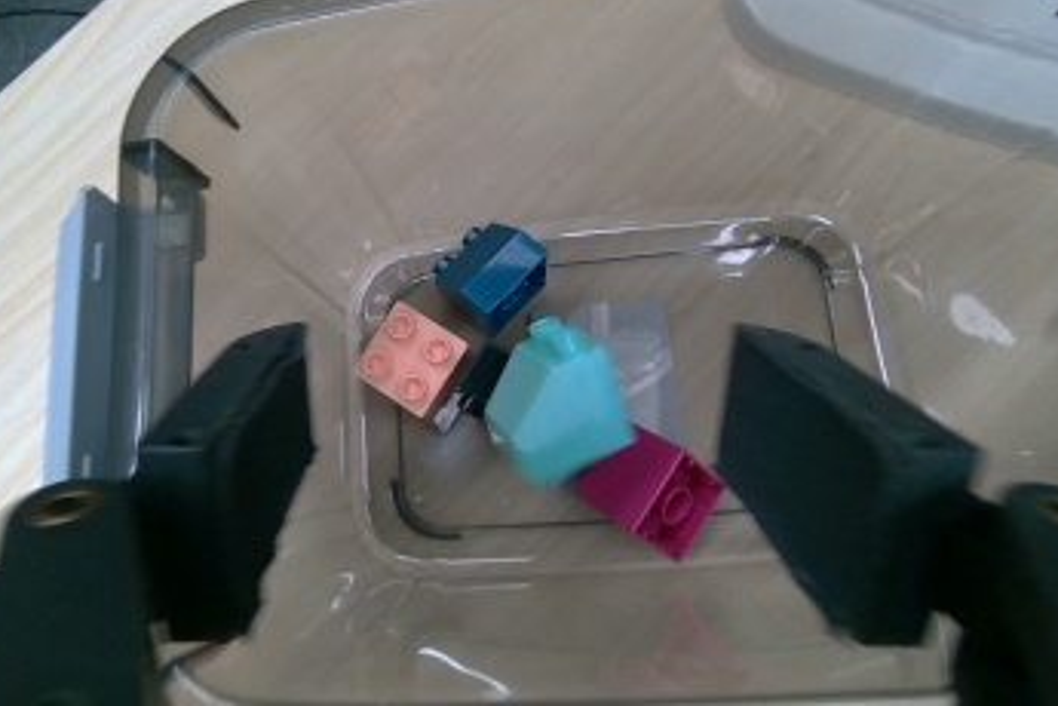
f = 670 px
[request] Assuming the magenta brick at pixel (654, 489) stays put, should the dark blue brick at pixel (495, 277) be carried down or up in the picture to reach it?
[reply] Down
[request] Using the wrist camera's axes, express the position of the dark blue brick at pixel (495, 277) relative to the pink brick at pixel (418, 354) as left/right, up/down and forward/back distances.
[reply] 2.7 centimeters to the right / 2.7 centimeters up / 0.7 centimeters back
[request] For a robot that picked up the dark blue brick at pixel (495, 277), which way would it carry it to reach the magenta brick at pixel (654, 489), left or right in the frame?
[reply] Right
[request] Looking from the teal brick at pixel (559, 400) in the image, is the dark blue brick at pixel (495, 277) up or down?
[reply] Up
